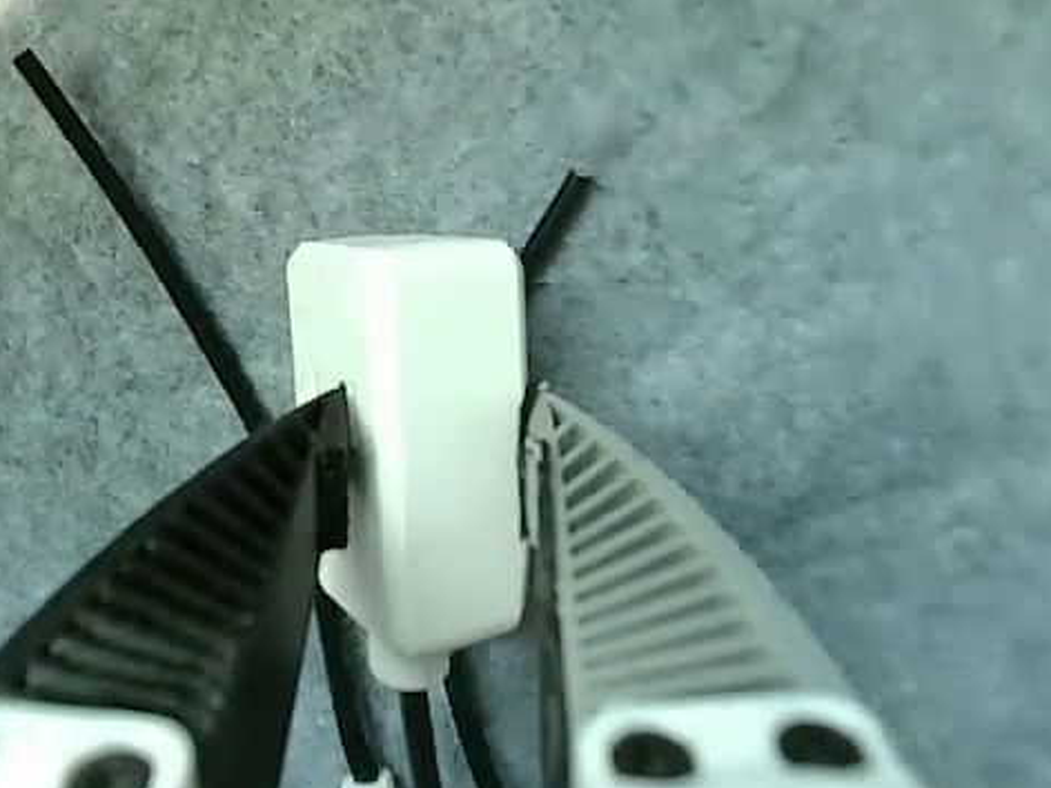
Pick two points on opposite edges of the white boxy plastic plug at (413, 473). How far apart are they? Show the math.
Actual span ≈ 5.2 cm
Edges: (403, 237), (422, 657)
Apparent span = sqrt((422 - 403)^2 + (657 - 237)^2) = 420 px
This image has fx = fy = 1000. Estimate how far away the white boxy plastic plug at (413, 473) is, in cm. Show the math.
Distance = focal length * actual span / apparent span = 1000 * 5.2 / 420 = 12.4 cm
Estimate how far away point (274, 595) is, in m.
0.098
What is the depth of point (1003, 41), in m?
0.116
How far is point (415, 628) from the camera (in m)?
0.125
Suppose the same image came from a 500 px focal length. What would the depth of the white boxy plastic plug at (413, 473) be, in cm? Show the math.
Distance = focal length * actual span / apparent span = 500 * 5.2 / 420 = 6.2 cm
